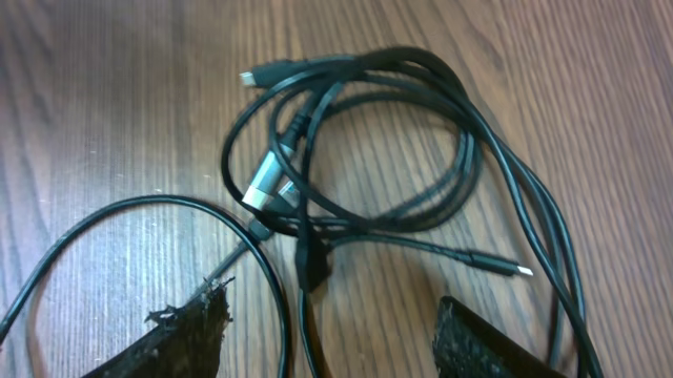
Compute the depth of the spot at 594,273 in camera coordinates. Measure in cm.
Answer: 17.6
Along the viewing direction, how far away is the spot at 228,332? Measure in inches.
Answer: 7.3
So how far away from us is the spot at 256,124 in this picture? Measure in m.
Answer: 0.205
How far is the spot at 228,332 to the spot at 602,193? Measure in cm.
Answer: 21.6
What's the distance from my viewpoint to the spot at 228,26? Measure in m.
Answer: 0.218
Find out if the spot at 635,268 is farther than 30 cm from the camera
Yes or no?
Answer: no
